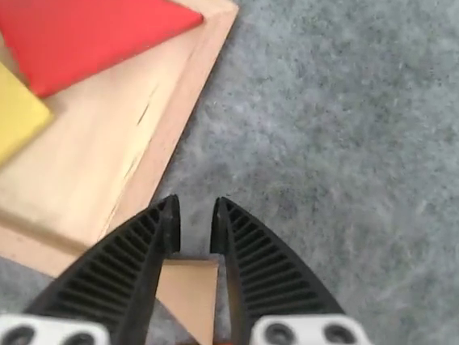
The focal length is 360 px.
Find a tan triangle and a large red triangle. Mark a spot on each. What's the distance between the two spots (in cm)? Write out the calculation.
Tan triangle: pixel (187, 287), depth ≈ 14.4 cm
Large red triangle: pixel (69, 23), depth ≈ 13.5 cm
Offset across the image ≈ 11.0 cm
Depth offset = 14.4 - 13.5 = 0.9 cm
Distance = sqrt(offset across the image^2 + depth offset^2) = sqrt(11.0^2 + 0.9^2) = 11.0 cm
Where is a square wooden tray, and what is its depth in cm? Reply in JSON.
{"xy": [91, 171], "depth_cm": 14.3}
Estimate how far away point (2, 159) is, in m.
0.136
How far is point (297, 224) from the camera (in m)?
0.153
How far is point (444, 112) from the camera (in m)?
0.163
